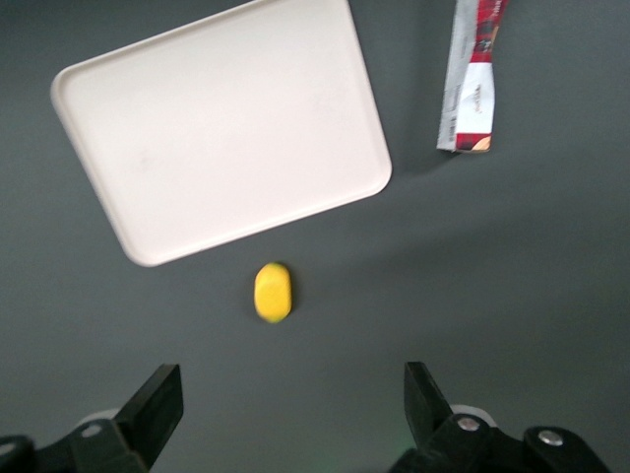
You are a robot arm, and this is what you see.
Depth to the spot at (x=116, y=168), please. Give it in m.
approx. 0.481 m
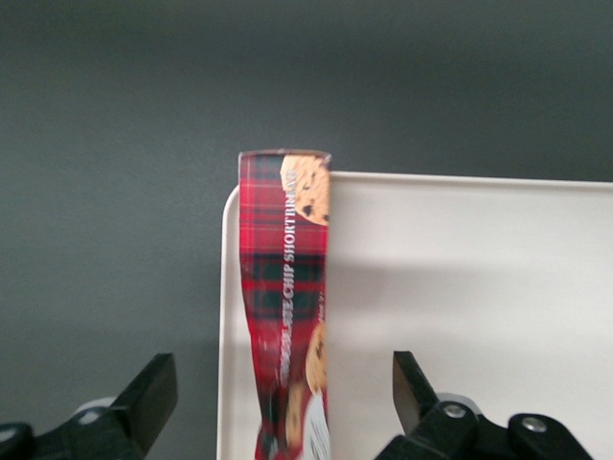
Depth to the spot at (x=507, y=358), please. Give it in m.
approx. 0.252 m
